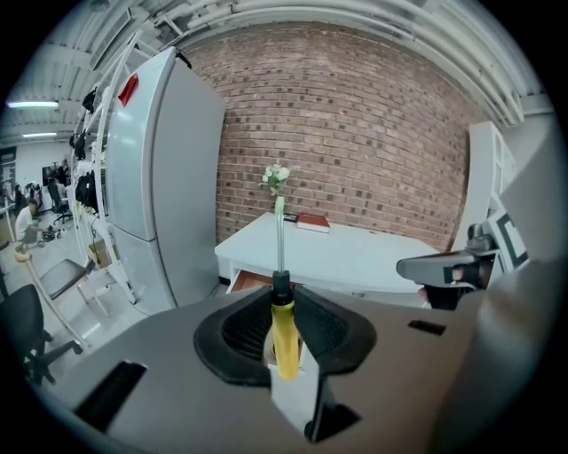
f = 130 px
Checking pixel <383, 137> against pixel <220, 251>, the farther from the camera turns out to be pixel <383, 137>.
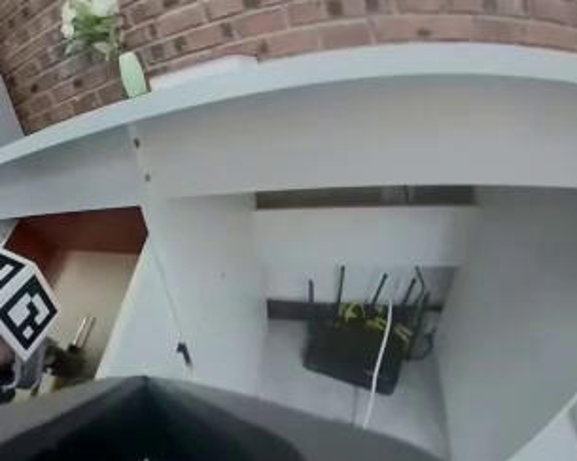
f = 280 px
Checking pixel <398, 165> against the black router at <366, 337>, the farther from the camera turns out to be the black router at <366, 337>.
